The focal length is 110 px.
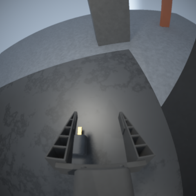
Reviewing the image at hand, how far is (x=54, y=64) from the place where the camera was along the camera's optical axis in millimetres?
1581

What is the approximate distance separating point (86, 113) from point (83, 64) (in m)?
0.157

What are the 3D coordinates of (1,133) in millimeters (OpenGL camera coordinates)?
(-279, -105, -211)

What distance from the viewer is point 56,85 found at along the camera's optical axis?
27.0 centimetres

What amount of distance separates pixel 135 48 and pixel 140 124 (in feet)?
5.346

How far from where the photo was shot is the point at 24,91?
0.283 metres

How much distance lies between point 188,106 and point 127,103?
0.482 m

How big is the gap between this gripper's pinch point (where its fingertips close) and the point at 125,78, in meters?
0.126

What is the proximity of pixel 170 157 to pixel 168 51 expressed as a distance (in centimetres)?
184.2

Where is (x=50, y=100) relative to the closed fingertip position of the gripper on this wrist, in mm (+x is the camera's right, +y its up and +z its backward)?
(-117, 20, -81)

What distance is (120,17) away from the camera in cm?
125.6

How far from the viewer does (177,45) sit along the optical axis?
1.455 meters

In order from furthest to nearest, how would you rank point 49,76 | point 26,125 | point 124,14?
point 124,14
point 49,76
point 26,125

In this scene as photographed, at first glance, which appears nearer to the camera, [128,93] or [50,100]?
[128,93]

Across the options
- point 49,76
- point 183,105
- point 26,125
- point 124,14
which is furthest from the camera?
point 124,14

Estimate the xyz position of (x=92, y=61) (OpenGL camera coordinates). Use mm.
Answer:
(-16, 106, -300)

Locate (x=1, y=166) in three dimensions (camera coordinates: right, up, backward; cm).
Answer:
(-24.8, -17.9, -15.6)

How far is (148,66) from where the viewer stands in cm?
125.1

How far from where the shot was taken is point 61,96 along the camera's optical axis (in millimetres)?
246

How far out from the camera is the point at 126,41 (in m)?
1.616

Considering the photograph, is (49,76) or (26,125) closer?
(26,125)

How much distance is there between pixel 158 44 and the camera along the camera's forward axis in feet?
4.972

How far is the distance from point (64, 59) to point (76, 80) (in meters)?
1.561

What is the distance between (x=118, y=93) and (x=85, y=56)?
4.890ft

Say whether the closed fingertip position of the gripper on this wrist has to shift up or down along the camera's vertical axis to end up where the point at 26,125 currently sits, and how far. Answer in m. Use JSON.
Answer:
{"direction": "down", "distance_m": 0.042}

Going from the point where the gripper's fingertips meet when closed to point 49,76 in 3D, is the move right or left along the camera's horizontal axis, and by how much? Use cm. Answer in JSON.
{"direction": "left", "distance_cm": 14.8}
